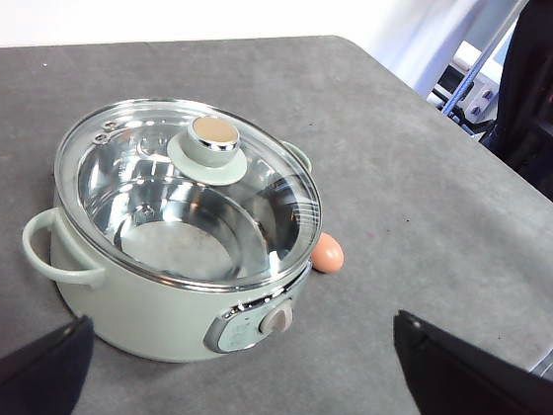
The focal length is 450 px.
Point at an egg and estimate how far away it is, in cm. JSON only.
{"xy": [328, 257], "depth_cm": 55.1}
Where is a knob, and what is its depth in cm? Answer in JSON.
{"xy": [277, 320], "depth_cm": 37.4}
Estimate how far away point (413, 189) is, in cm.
75.6
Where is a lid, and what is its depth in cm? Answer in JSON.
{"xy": [181, 190], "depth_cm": 50.1}
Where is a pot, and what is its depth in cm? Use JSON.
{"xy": [183, 221], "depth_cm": 52.5}
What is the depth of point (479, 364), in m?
0.10
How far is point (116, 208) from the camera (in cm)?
45.7
